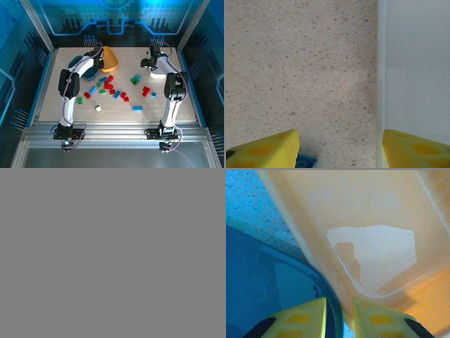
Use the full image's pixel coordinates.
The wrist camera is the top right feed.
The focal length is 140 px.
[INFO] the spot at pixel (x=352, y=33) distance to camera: 17.8 centimeters
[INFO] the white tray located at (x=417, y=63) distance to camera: 16.5 centimeters
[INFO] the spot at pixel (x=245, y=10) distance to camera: 20.3 centimeters
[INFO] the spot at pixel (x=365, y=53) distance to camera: 17.5 centimeters
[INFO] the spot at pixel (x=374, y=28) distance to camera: 17.4 centimeters
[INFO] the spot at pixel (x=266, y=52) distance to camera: 19.5 centimeters
